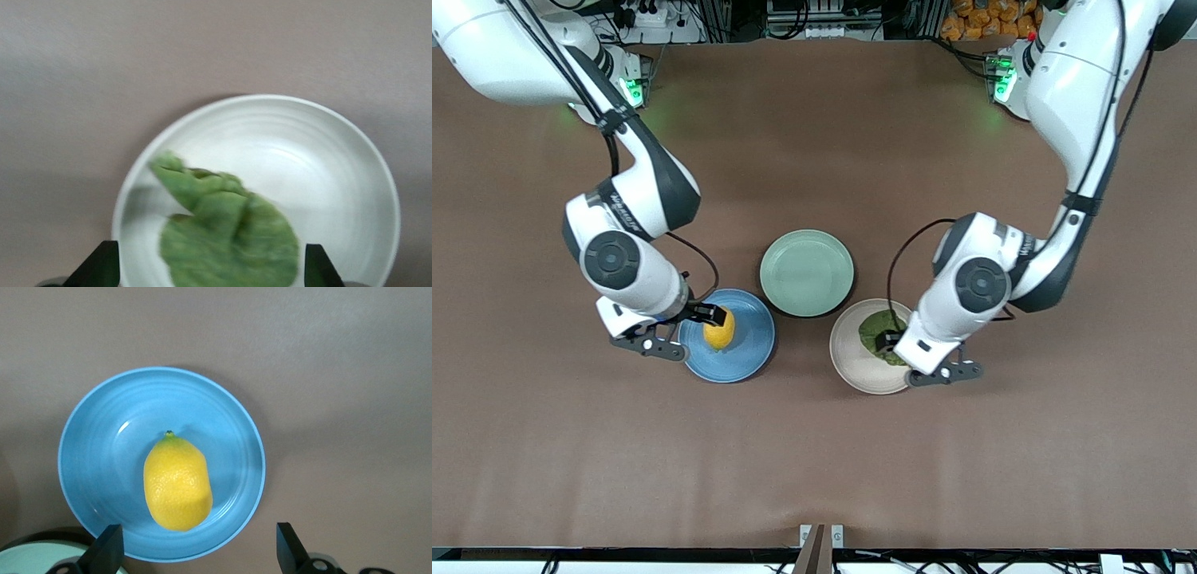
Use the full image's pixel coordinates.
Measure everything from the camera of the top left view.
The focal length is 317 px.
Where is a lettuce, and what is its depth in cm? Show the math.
Location: (230, 249)
Endpoints: (163, 261), (264, 199)
Span in pixels = √((264 − 163)² + (261 − 199)²) = 119 px
Actual span ≈ 8.7 cm
Distance from the camera = focal length × actual span / span in pixels = 317 × 8.7 / 119 = 23.2 cm
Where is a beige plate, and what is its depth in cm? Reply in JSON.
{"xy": [328, 168], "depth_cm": 23.0}
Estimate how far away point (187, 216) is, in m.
0.225
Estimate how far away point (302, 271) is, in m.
0.242
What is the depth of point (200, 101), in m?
0.221
